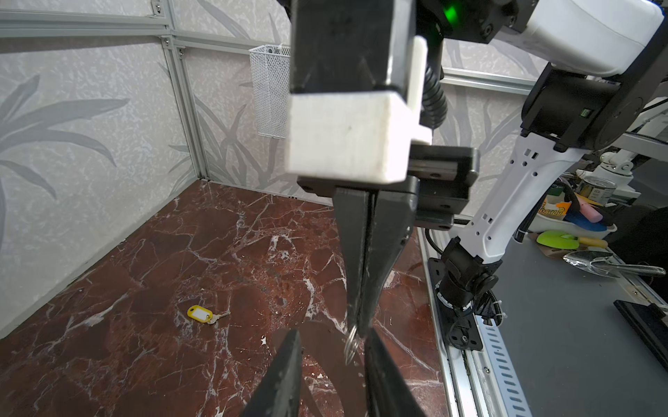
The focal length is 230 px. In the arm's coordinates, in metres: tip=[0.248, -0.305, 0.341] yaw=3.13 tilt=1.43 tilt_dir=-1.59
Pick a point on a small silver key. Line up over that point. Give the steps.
Small silver key: pixel (217, 317)
Going straight down, the gripper lands: below the picture
Error right in the picture ≈ -0.187 m
Error up in the picture ≈ 0.202 m
Picture right, in the arm's axes = (cos(yaw), sin(yaw)) = (cos(3.13), sin(3.13)) = (-1.000, 0.012)
Picture up, in the arm's axes = (-sin(yaw), cos(yaw)) = (-0.012, -1.000)
Move = error right × picture right + error up × picture up = -0.187 × (-1.000, 0.012) + 0.202 × (-0.012, -1.000) = (0.185, -0.204) m
Goal = tip + move = (0.248, -0.305) + (0.185, -0.204) = (0.433, -0.509) m
Length of the move = √(0.185² + (-0.204)²) = 0.275 m
Lined up before moving (within 0.02 m)? 0.275 ≥ 0.02, so no
